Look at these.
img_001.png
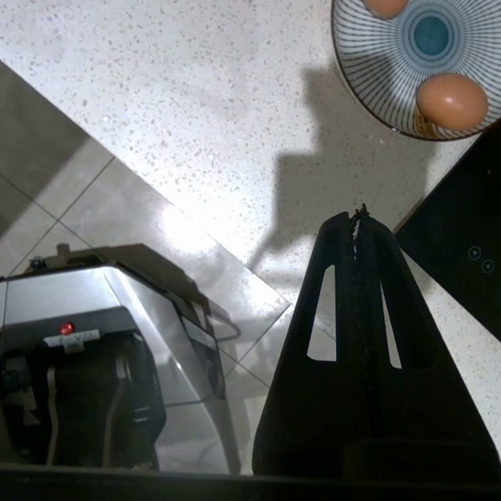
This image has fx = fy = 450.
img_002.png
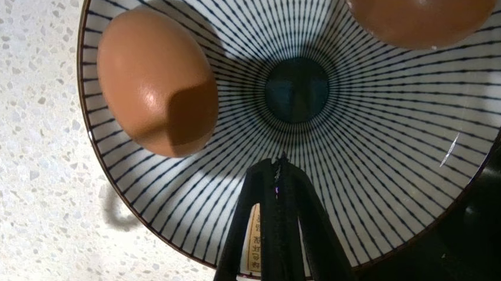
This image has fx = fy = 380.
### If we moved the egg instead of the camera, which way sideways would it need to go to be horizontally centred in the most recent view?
right

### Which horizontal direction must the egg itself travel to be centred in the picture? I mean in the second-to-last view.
left

